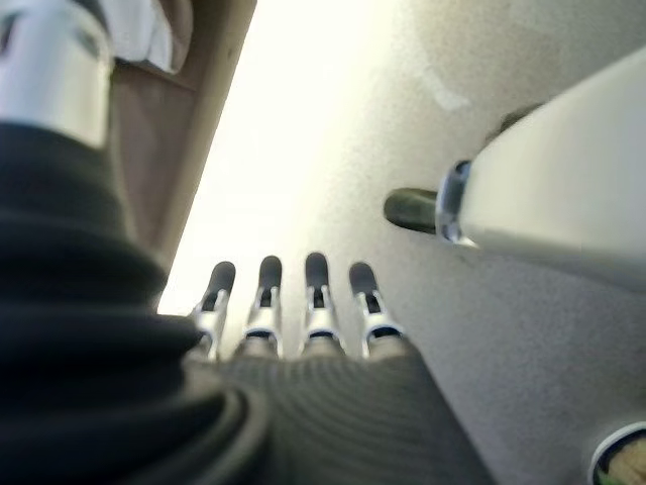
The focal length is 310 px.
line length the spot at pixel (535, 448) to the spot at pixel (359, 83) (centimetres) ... 58
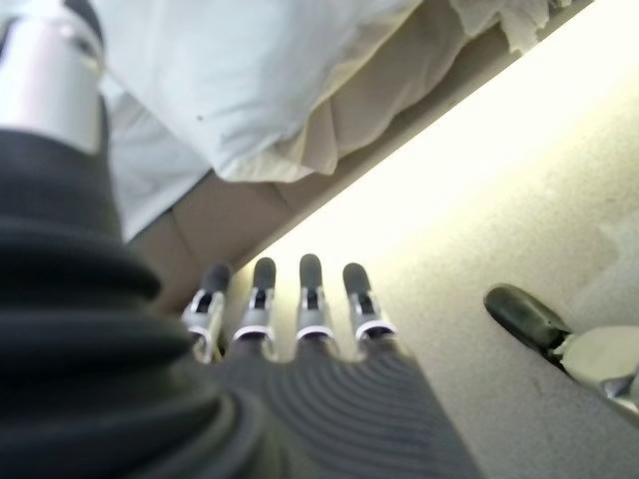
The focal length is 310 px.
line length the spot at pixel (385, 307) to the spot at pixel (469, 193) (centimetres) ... 23
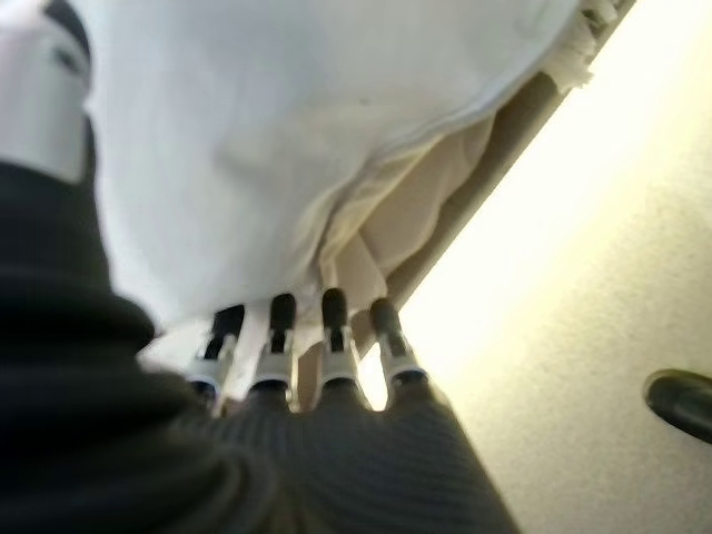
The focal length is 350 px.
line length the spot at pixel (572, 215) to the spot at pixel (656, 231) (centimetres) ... 8
